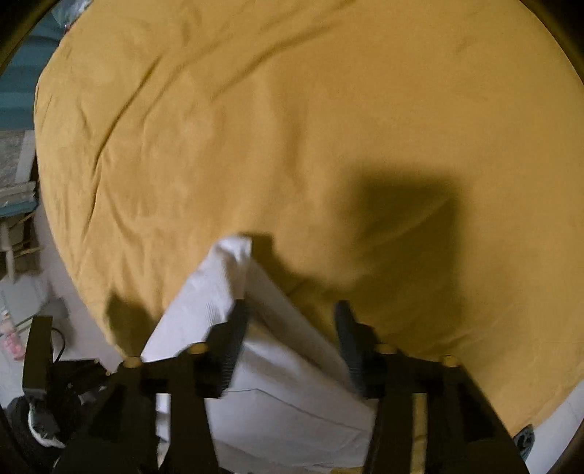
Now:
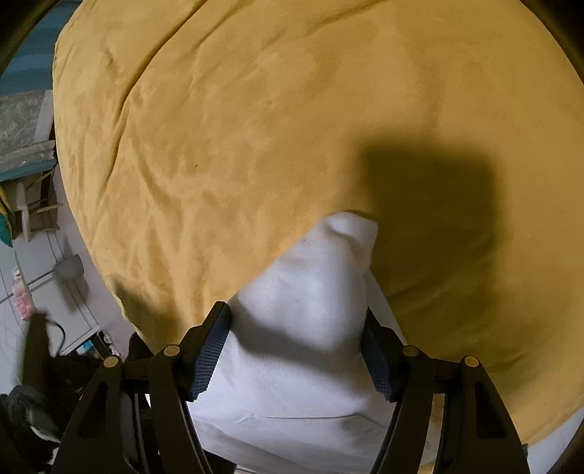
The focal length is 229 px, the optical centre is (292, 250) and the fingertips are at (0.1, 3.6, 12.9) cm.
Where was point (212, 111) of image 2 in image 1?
[156, 169]
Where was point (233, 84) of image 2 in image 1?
[167, 149]
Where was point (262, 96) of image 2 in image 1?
[184, 157]
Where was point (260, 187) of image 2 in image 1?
[188, 221]
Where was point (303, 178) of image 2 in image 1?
[212, 212]
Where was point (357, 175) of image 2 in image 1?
[245, 207]
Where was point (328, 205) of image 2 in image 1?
[231, 230]
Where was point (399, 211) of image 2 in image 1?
[279, 227]
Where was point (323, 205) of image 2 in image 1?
[228, 230]
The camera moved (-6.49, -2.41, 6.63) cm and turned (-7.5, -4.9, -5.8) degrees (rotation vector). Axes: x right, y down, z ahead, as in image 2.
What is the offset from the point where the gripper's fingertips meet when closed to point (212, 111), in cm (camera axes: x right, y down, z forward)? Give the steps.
Match in image 1: (156, 169)
Lens distortion: too large to triangulate
Estimated depth ≈ 16.0 cm
Right of the camera ≈ -6.8 cm
Down from the camera ≈ -11.8 cm
From the fingertips = (right, down, depth) - fingertips = (-6.8, -11.8, 16.0) - (0.1, 3.6, 12.9) = (-6.9, -15.4, 3.1) cm
Between the fingers? no
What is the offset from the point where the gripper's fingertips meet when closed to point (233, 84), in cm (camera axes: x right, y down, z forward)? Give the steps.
Match in image 1: (167, 149)
Lens distortion: too large to triangulate
Estimated depth ≈ 14.6 cm
Right of the camera ≈ -4.8 cm
Down from the camera ≈ -13.5 cm
From the fingertips = (right, down, depth) - fingertips = (-4.8, -13.5, 14.6) - (0.1, 3.6, 12.9) = (-4.9, -17.1, 1.7) cm
Between the fingers? no
